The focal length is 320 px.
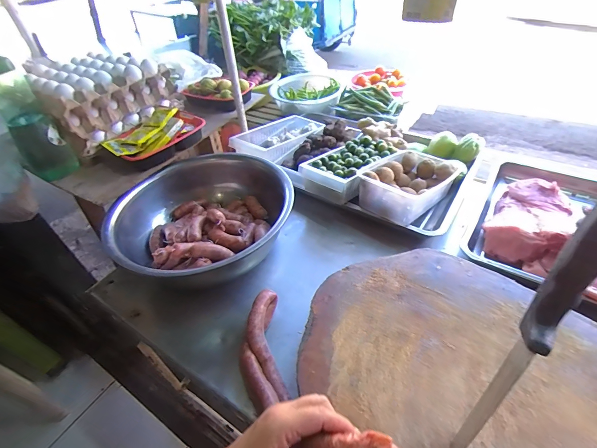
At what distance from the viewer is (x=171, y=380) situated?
0.993 meters

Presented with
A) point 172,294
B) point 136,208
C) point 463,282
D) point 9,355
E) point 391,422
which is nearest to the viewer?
point 391,422

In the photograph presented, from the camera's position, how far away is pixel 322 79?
3.976 feet

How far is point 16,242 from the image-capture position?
2.978ft

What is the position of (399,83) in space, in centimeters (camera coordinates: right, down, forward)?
(37.7, -52.3, 119.4)

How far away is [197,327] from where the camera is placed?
2.004ft

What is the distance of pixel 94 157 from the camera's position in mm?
743

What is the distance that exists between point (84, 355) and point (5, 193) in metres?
0.798

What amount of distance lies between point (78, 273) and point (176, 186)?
2.551 feet

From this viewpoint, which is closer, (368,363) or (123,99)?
(368,363)

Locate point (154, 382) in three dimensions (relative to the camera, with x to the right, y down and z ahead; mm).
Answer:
(-578, 639, 1285)

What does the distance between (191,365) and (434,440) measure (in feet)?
1.317

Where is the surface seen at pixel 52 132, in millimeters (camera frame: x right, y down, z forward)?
(-534, -200, 694)

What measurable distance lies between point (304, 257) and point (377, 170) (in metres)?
0.259

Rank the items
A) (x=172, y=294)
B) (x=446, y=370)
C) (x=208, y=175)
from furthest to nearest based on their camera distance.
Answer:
1. (x=208, y=175)
2. (x=172, y=294)
3. (x=446, y=370)

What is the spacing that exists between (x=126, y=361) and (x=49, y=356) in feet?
0.856

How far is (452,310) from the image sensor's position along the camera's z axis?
483 mm

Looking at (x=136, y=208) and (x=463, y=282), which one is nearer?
(x=463, y=282)

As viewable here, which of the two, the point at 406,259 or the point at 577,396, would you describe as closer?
the point at 577,396

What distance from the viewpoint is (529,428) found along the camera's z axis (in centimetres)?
36.4

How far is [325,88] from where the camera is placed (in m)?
1.191

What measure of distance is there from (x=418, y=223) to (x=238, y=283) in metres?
0.438

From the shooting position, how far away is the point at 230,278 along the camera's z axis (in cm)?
61.9
